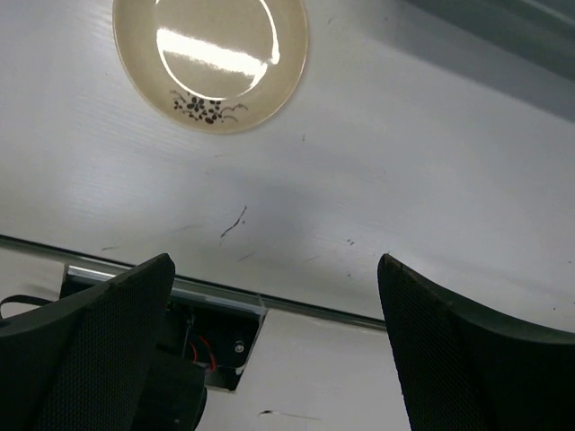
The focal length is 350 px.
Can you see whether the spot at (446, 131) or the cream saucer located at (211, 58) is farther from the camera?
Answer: the spot at (446, 131)
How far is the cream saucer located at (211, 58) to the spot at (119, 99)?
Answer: 0.085 m
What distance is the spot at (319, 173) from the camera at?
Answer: 0.342 m
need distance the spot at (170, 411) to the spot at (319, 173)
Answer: 0.233 m
